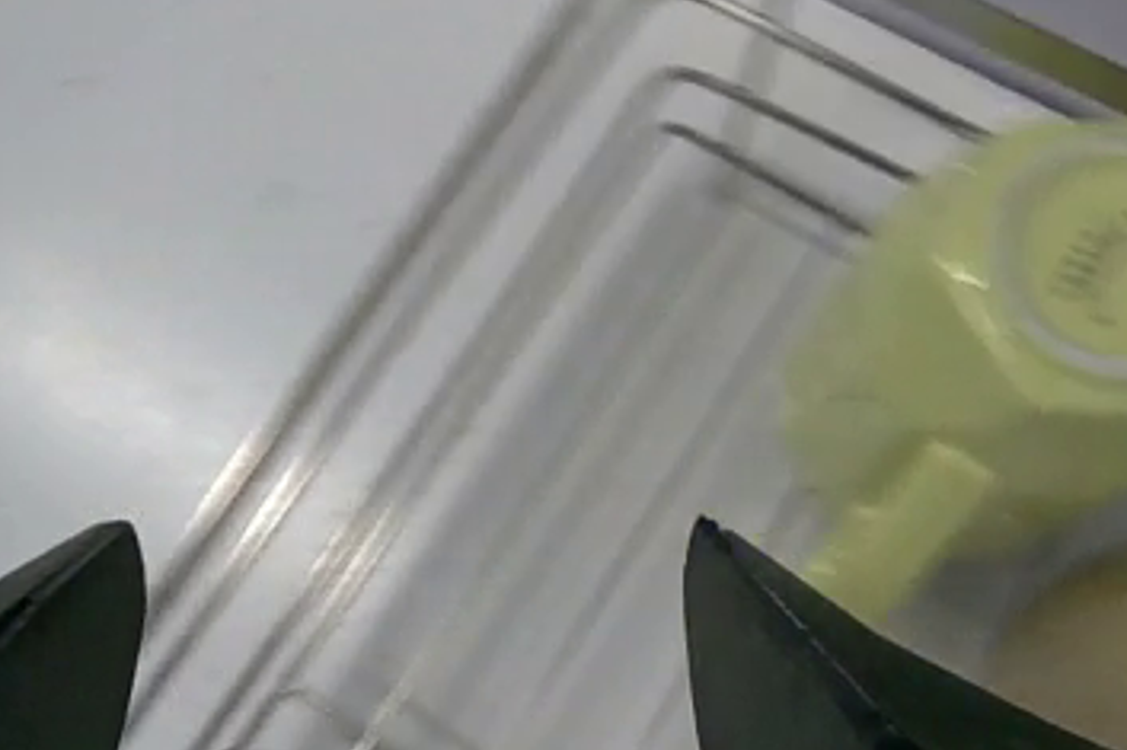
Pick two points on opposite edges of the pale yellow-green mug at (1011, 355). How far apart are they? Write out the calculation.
Actual span ≈ 7.2 cm
Endpoints: (924, 183), (1088, 504)
Span in the image = √((1088 − 924)² + (504 − 183)²) = 360 px
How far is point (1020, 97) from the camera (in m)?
0.379
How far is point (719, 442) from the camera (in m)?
0.364
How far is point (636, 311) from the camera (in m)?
0.379
